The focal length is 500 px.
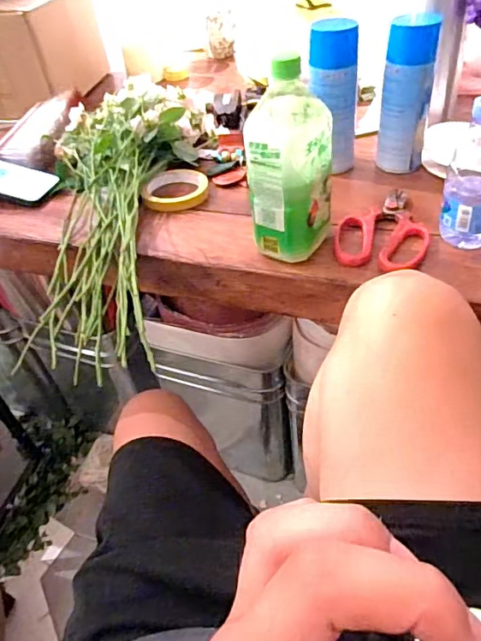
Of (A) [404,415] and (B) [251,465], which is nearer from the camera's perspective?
(A) [404,415]

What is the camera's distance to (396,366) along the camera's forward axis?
42.3 cm

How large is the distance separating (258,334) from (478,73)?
0.653 metres

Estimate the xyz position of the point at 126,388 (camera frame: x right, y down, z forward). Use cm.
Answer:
(-25.4, 14.9, 113.4)

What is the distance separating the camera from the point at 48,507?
1221mm

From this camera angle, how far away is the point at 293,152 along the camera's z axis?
48.7cm

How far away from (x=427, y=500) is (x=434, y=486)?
12mm

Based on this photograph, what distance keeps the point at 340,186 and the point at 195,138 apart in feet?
0.846

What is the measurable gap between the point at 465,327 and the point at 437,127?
42.9cm

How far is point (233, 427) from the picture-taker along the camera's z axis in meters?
1.232

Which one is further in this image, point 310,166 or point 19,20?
point 19,20

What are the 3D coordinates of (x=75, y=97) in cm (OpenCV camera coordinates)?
(-31.2, -42.3, 93.7)

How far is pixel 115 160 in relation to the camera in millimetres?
719

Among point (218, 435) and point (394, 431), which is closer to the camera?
point (394, 431)

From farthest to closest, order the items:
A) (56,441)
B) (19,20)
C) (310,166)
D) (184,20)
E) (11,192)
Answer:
(56,441)
(184,20)
(19,20)
(11,192)
(310,166)

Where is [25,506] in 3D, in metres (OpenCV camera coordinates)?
(-0.505, 0.434, 1.214)

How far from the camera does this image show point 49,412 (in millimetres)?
1429

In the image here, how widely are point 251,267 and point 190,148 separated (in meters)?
0.293

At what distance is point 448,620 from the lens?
0.442 feet

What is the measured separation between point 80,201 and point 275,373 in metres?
0.456

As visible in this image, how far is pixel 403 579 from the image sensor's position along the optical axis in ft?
0.457

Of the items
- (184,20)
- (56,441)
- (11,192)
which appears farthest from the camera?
(56,441)

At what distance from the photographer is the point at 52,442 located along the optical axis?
1317 mm
